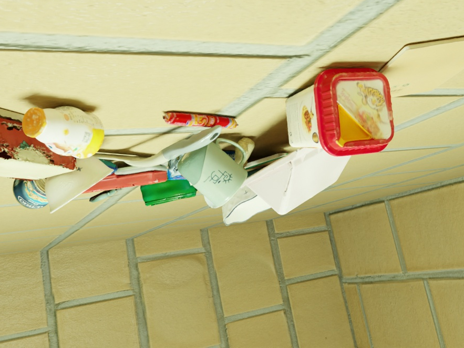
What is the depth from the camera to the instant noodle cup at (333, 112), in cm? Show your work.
Edges: (286, 112), (392, 112)
Physical size parallel to the image plane ≈ 15.1 cm
Apparent size = 392 − 286 = 106 px
Focal length ≈ 480 px
Depth = focal length × physical size / apparent size = 480 × 15.1 / 106 = 68.4 cm
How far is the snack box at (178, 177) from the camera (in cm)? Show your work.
Edges: (167, 166), (234, 158)
Physical size parallel to the image plane ≈ 14.8 cm
Apparent size = √((234 − 167)² + (166 − 158)²) = 67 px
Depth = focal length × physical size / apparent size = 480 × 14.8 / 67 = 106.0 cm
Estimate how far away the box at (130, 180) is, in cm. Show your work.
Edges: (83, 191), (167, 179)
Physical size parallel to the image plane ≈ 17.2 cm
Apparent size = √((167 − 83)² + (191 − 179)²) = 85 px
Depth = focal length × physical size / apparent size = 480 × 17.2 / 85 = 97.1 cm
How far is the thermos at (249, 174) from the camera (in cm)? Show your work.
Edges: (206, 203), (264, 166)
Physical size parallel to the image plane ≈ 17.3 cm
Apparent size = √((264 − 206)² + (203 − 166)²) = 69 px
Depth = focal length × physical size / apparent size = 480 × 17.3 / 69 = 120.3 cm
